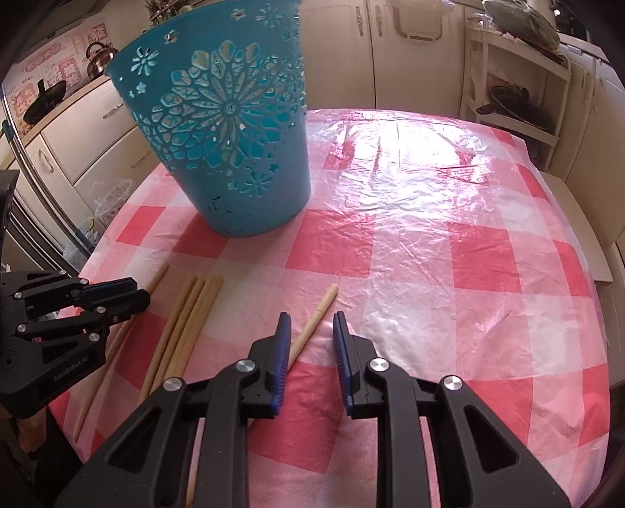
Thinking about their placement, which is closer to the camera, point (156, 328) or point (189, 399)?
point (189, 399)

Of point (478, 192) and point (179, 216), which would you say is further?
point (179, 216)

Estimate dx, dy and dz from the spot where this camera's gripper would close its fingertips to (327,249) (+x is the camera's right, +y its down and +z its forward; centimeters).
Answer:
(0.8, -4.5, 3.0)

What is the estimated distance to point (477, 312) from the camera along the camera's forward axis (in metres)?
0.114

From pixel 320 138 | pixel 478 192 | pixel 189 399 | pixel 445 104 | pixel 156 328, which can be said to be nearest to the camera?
pixel 189 399

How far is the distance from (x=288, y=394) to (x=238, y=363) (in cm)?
4.5

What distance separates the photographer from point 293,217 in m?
0.183

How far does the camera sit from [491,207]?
0.157 m

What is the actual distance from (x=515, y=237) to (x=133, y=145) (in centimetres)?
140.9

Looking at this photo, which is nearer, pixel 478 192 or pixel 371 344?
pixel 371 344

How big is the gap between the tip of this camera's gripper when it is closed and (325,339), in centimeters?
0.9

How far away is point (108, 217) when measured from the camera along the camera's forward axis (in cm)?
65.0

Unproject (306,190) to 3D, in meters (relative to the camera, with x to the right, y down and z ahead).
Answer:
(-0.005, -0.056, 0.182)

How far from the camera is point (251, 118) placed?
0.107 m

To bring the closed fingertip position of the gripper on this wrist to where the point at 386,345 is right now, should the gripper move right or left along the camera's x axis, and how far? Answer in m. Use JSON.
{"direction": "right", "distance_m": 0.037}

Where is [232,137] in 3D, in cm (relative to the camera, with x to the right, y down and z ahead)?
(-4.3, -6.6, 11.1)

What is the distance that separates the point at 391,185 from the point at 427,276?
9.2 cm

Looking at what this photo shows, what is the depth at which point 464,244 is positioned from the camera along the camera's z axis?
0.143 metres

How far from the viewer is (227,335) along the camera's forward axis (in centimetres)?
13.3

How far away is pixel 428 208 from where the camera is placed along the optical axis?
168 mm

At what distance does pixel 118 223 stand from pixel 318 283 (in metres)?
0.265

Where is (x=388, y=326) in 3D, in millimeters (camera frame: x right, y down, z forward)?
(41, 35, 123)

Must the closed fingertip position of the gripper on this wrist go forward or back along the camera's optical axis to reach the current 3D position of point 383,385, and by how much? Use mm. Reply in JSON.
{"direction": "back", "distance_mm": 58}

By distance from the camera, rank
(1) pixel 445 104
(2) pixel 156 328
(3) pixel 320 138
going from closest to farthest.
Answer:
(2) pixel 156 328 < (3) pixel 320 138 < (1) pixel 445 104

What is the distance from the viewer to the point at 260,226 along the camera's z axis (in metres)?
0.172

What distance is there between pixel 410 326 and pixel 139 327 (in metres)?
0.186
